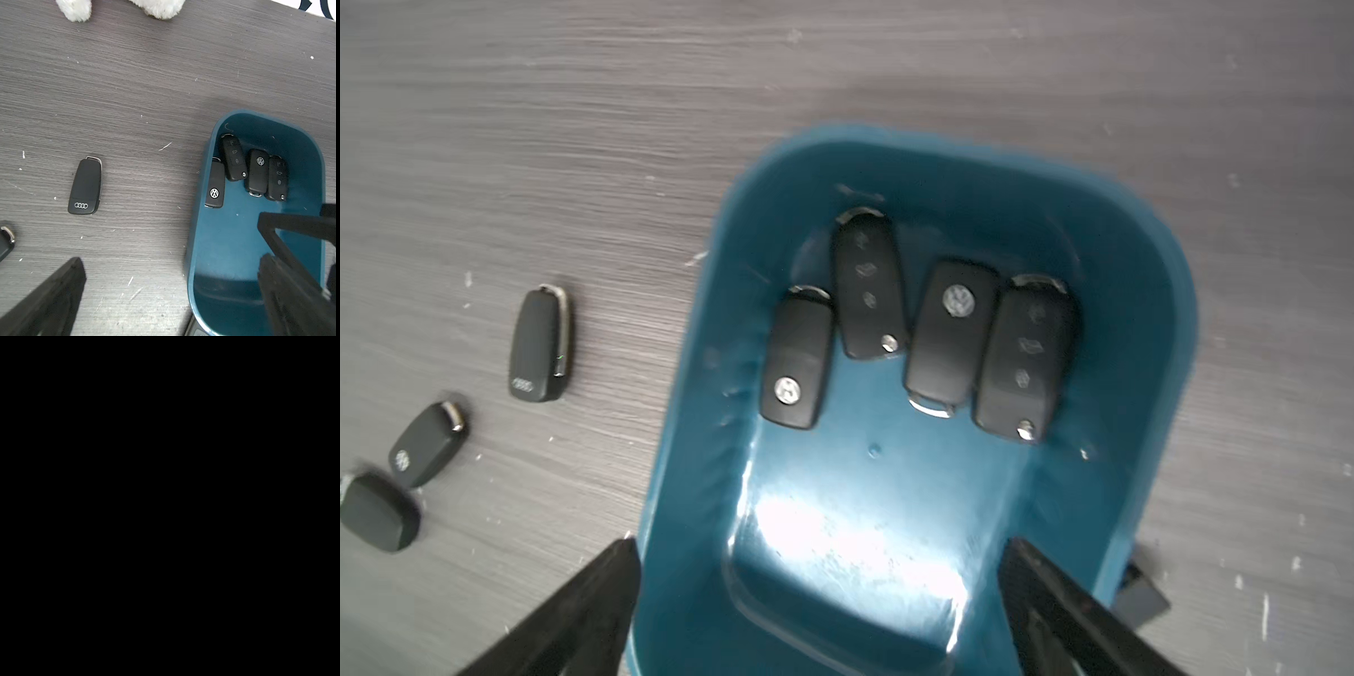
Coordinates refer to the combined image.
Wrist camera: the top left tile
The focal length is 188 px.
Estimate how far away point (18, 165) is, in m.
0.241
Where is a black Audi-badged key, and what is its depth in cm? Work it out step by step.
Pixel: (85, 187)
Endpoints: (81, 214), (92, 157)
Size in the image = √((92 − 81)² + (214 − 157)²) = 58 px
Physical size ≈ 6.9 cm
Distance from the camera = focal length × physical size ÷ size in the image = 188 × 6.9 ÷ 58 = 22.4 cm
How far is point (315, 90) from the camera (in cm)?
37.6
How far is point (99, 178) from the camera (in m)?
0.242
